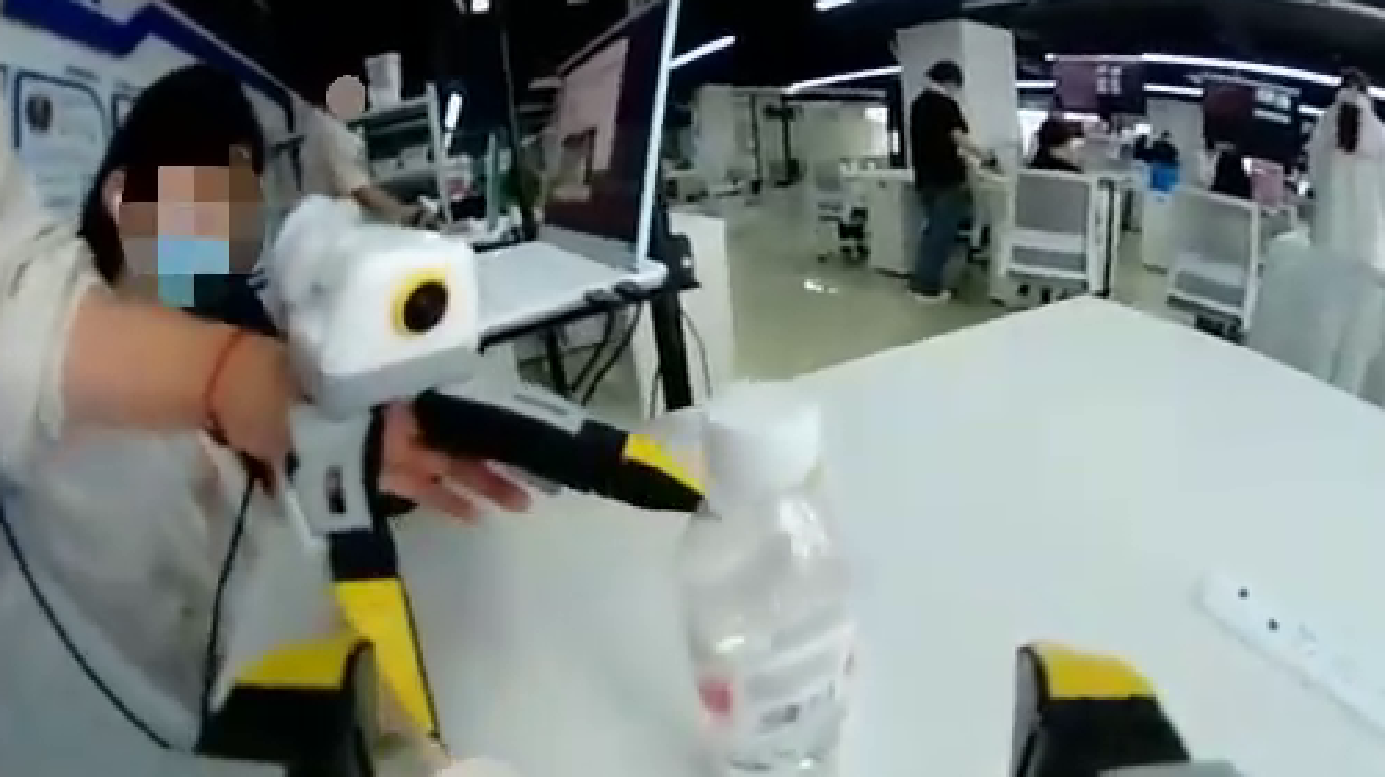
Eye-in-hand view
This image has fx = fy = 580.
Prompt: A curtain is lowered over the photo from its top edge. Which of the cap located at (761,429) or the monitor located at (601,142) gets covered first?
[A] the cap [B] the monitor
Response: B

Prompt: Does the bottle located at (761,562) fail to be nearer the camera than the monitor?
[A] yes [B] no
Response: B

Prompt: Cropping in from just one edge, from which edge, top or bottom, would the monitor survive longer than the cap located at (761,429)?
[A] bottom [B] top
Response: A

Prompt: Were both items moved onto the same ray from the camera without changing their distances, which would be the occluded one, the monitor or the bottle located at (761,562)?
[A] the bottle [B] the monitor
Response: B

